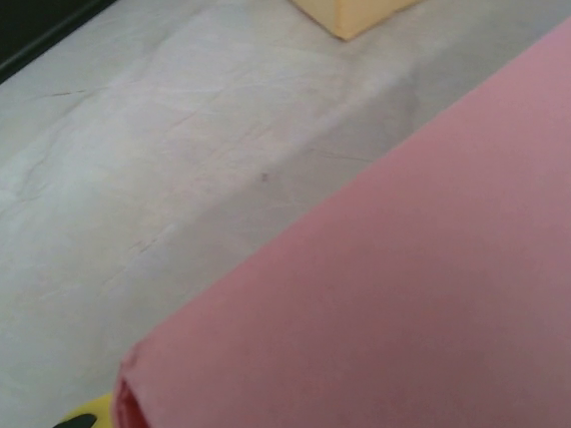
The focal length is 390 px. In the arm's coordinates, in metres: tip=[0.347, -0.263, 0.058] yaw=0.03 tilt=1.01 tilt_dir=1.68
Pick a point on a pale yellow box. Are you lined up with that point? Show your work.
Pale yellow box: pixel (348, 7)
Spot straight below the gripper: (273, 396)
Error right in the image ≈ 0.044 m
Error up in the image ≈ 0.168 m
Image right, in the arm's axes = (cos(yaw), sin(yaw)) = (cos(0.03), sin(0.03)) = (1.000, 0.030)
Image up, in the arm's axes = (-sin(yaw), cos(yaw)) = (-0.030, 1.000)
Move = error right × image right + error up × image up = 0.044 × (1.000, 0.030) + 0.168 × (-0.030, 1.000) = (0.039, 0.169) m
Goal = tip + move = (0.347, -0.263) + (0.039, 0.169) = (0.386, -0.094) m
Length of the move = √(0.039² + 0.169²) = 0.173 m
Lined up (within 0.02 m)? 0.173 ≥ 0.02, so no
